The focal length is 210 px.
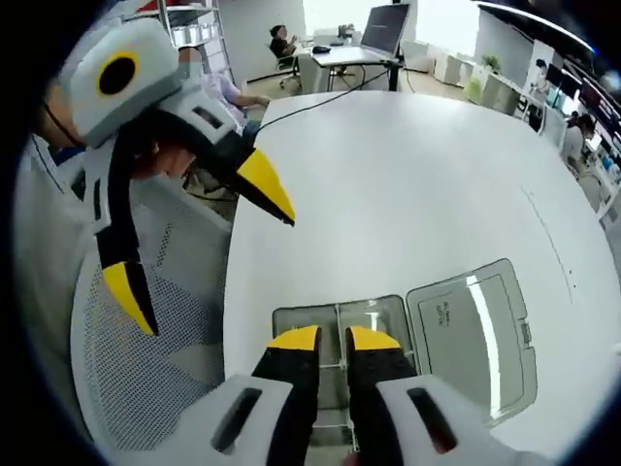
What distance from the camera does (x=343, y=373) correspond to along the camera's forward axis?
17.1 centimetres

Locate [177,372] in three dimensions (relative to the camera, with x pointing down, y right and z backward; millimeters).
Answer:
(157, -170, -147)

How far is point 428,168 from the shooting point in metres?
0.32

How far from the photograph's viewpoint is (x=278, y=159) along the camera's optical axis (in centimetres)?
35.4

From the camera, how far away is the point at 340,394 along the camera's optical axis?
158 mm

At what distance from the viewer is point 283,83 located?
274.3 cm

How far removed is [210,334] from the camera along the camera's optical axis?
0.21 metres

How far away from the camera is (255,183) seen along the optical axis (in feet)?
0.36

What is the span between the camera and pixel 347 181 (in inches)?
12.20

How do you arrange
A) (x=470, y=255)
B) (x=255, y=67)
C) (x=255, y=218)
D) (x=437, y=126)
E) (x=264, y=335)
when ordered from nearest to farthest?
(x=264, y=335) → (x=470, y=255) → (x=255, y=218) → (x=437, y=126) → (x=255, y=67)

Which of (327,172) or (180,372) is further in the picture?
(327,172)

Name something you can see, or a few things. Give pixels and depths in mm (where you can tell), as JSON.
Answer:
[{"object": "flat clear lid", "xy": [473, 325]}, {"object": "divider", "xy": [337, 335], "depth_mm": 194}]

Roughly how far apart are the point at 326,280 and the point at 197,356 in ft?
0.63

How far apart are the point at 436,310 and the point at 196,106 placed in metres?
0.25

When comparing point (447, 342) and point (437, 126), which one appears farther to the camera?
point (437, 126)

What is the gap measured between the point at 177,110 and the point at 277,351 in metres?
0.15

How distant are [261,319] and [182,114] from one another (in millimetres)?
211

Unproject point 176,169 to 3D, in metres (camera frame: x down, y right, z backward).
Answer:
(-0.050, -0.113, -0.118)
